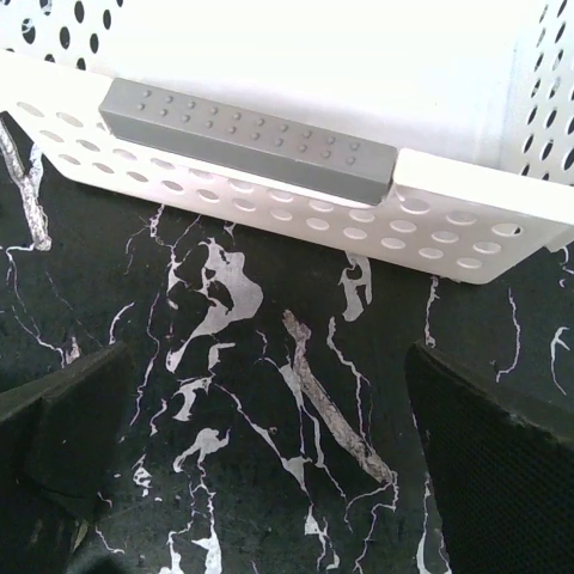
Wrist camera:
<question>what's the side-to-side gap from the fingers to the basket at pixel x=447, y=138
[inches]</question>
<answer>right 3.2</answer>
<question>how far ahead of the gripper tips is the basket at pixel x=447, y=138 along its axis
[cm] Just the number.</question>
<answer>11.4</answer>
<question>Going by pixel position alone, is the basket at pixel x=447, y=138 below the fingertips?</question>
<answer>no</answer>
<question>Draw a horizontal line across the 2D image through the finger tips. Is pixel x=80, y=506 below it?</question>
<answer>yes</answer>
